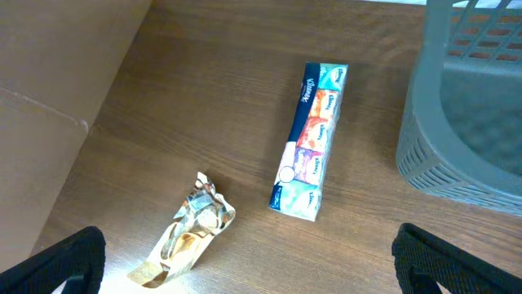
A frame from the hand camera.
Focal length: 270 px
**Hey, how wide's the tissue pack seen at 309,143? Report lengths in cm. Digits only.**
6.7

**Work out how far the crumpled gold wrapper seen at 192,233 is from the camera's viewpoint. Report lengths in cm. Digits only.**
45.0

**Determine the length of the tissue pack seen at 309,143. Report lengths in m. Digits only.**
0.266

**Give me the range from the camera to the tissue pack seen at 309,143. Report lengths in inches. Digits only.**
16.9

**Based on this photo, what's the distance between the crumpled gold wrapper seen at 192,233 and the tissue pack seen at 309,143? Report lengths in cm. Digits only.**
24.8

